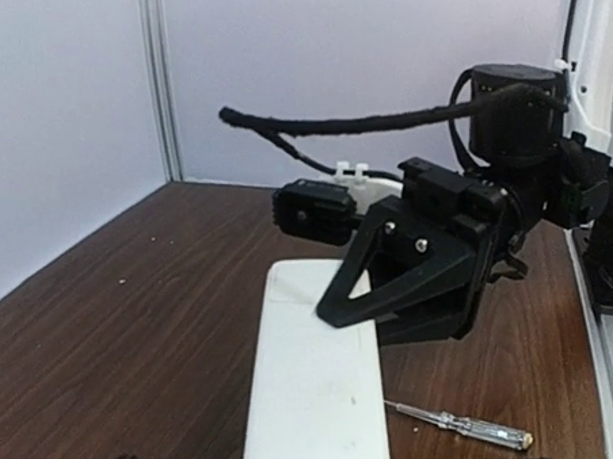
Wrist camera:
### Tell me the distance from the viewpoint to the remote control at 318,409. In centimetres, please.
Around 16.4 centimetres.

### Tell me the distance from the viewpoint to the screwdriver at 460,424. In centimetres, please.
Around 30.9 centimetres.

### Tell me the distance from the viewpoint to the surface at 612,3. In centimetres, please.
Around 26.2 centimetres.

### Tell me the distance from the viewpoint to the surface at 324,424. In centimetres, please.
Around 15.8 centimetres.

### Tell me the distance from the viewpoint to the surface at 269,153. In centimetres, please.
Around 82.6 centimetres.

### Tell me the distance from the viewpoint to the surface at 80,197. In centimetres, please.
Around 70.4 centimetres.

